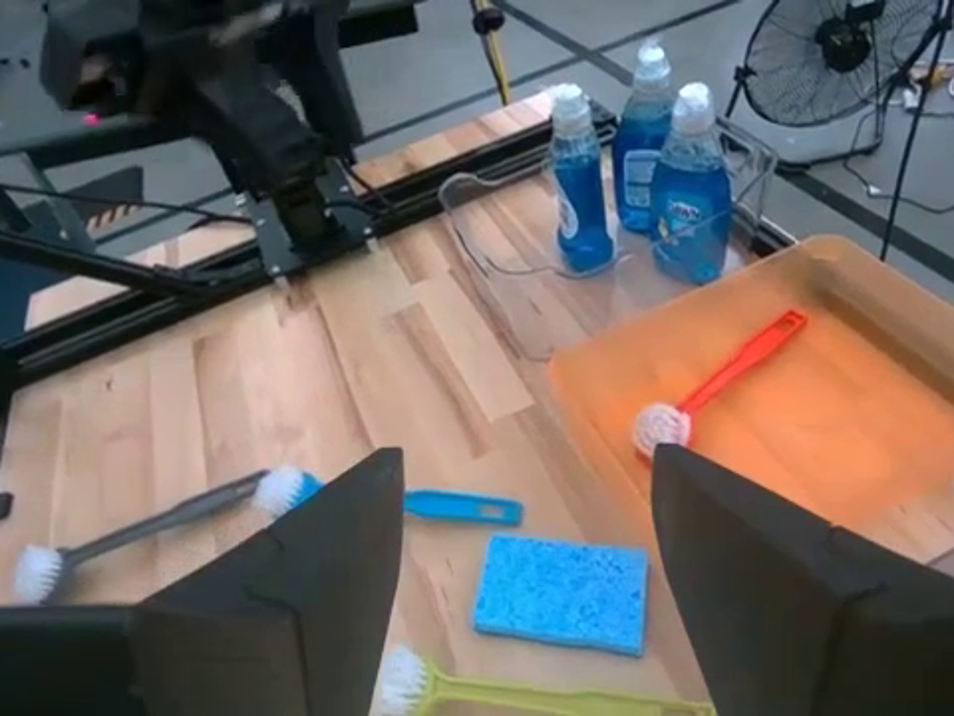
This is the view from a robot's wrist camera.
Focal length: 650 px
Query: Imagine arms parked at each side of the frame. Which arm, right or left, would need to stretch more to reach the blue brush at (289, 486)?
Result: right
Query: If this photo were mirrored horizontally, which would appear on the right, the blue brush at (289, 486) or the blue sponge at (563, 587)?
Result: the blue brush
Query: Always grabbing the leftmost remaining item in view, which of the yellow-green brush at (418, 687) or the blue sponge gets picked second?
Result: the blue sponge
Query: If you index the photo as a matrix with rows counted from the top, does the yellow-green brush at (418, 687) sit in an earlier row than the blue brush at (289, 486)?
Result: no
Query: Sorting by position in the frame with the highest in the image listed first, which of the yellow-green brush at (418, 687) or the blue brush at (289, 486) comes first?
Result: the blue brush
